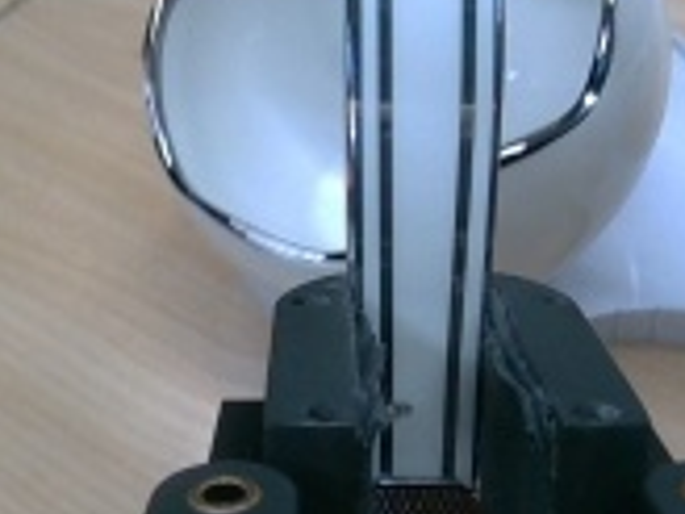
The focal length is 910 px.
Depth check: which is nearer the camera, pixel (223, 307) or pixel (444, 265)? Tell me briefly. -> Between pixel (223, 307) and pixel (444, 265), the one that comes first in depth is pixel (444, 265).
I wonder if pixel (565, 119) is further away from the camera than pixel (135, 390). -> No.
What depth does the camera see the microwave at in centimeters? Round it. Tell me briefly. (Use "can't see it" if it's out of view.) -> can't see it
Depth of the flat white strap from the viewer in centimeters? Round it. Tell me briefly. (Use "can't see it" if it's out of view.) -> The flat white strap is at a depth of 9 cm.
